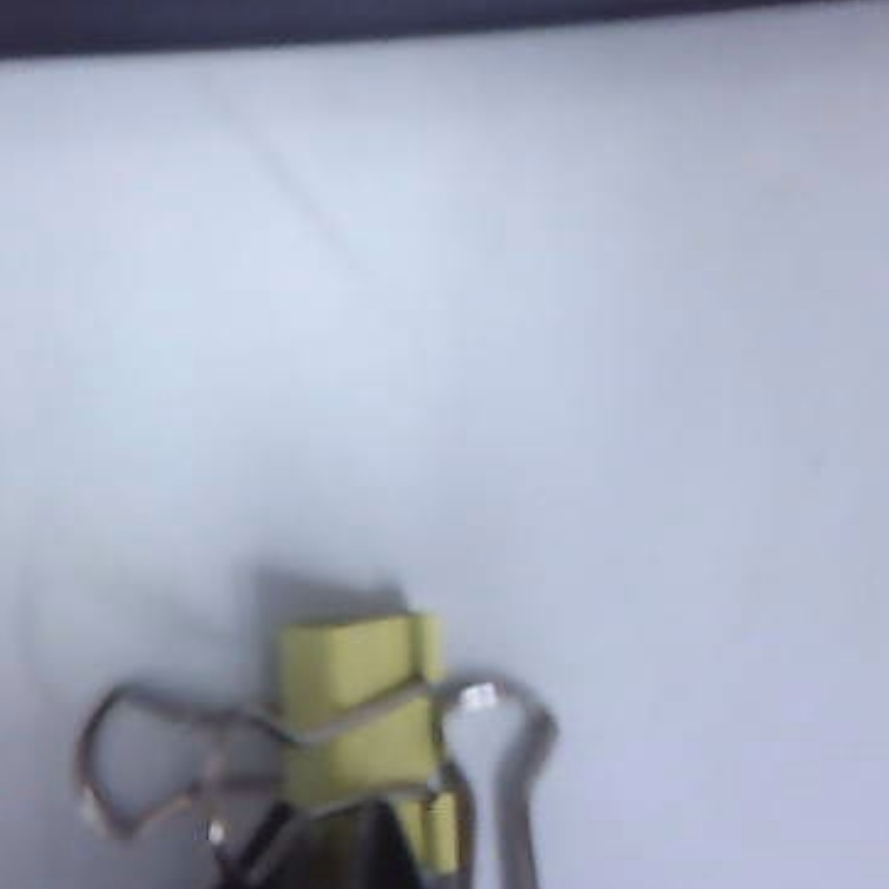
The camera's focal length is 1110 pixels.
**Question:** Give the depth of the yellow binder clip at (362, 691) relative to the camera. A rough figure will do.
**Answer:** Approximately 11cm.

